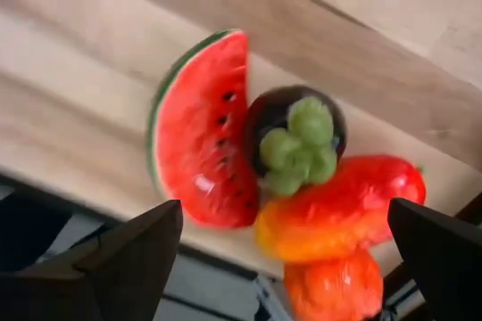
The answer for where the orange-red fruit at column 333, row 285 is vertically in the image relative to the red-orange mango at column 346, row 209 is down.
In the image, the sideways direction away from the orange-red fruit at column 333, row 285 for the gripper is left.
The red-orange mango at column 346, row 209 is, relative to the gripper in this image, on the right.
